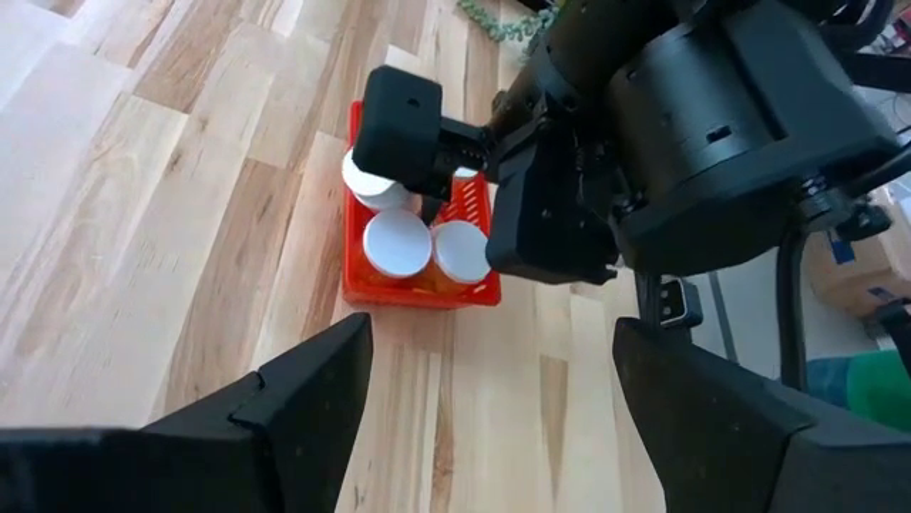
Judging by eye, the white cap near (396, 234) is 298 mm from the camera.
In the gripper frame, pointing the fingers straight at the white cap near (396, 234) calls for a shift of 51 mm left and 30 mm down.
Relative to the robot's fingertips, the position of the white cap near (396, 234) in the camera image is higher.
